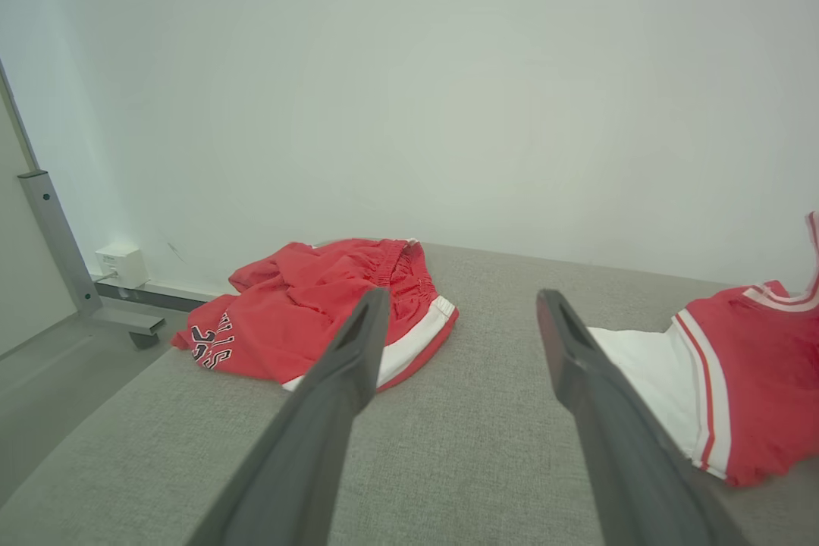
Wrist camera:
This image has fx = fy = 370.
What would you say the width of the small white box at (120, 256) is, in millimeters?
About 99 mm.
